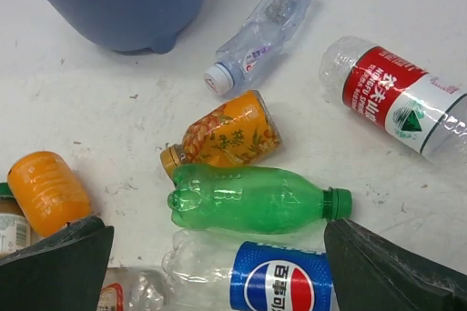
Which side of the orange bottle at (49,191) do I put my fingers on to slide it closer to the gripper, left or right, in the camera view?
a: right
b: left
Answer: b
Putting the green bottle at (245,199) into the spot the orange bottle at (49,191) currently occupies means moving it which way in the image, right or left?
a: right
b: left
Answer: b
